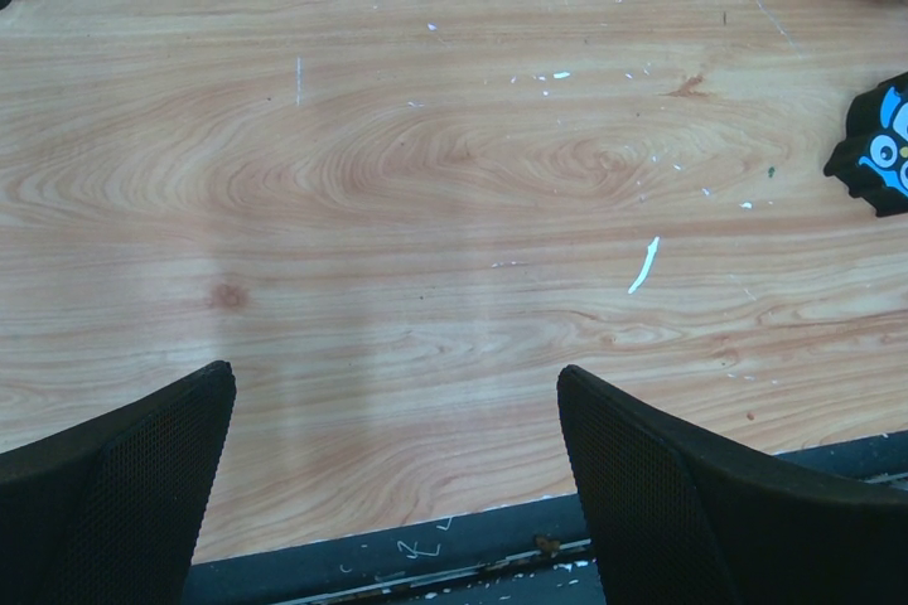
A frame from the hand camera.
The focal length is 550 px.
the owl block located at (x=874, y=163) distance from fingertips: 0.308 m.
